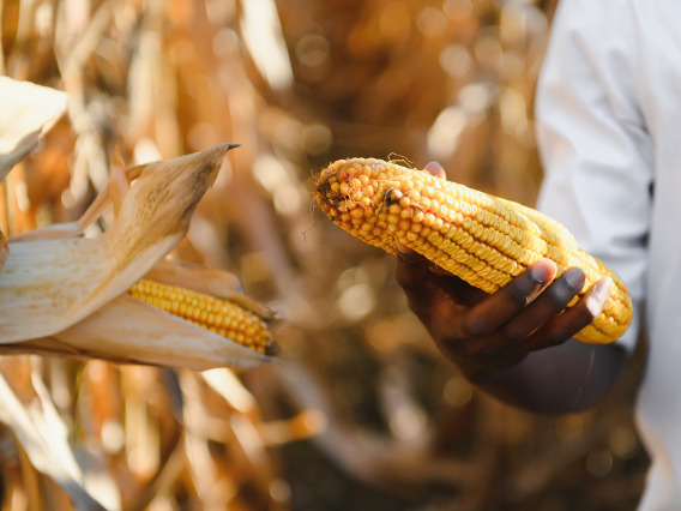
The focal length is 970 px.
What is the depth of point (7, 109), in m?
0.660
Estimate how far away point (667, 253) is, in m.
0.795
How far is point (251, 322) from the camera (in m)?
0.723
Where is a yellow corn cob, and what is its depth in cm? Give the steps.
Position in the image: (460, 230)
Opposite edges: (321, 175), (628, 298)
Size in the image = √((628 - 321)² + (298 - 175)²) = 331 px
Actual size ≈ 19.5 cm
Depth = focal length · actual size / size in the image = 970 · 19.5 / 331 = 57.1 cm
